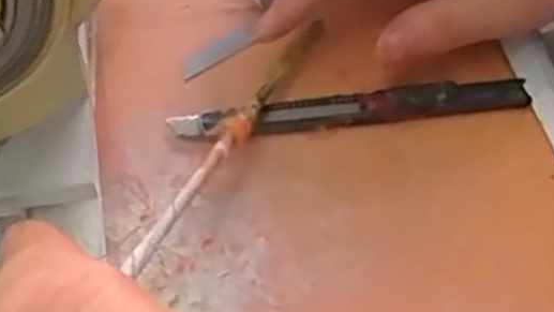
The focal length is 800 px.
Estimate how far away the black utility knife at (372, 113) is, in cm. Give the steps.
Opposite edges: (171, 129), (526, 90)
Real size parallel to the image plane ≈ 13.8 cm
Apparent size = √((526 − 171)² + (129 − 90)²) = 357 px
Depth = focal length × real size ÷ apparent size = 800 × 13.8 ÷ 357 = 30.9 cm
